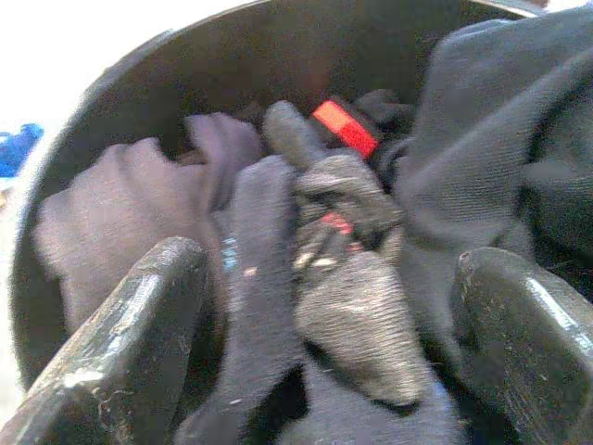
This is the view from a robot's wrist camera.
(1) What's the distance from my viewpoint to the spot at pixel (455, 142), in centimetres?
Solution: Close to 13.2 centimetres.
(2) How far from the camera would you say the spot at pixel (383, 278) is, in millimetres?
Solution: 96 millimetres from the camera.
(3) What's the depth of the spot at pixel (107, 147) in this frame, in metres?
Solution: Depth: 0.181 metres.
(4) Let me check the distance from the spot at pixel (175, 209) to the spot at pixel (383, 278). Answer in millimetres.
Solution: Straight line: 93 millimetres.
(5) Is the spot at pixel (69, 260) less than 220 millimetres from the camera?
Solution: Yes.
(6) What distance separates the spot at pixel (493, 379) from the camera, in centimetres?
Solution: 8.2 centimetres or so.
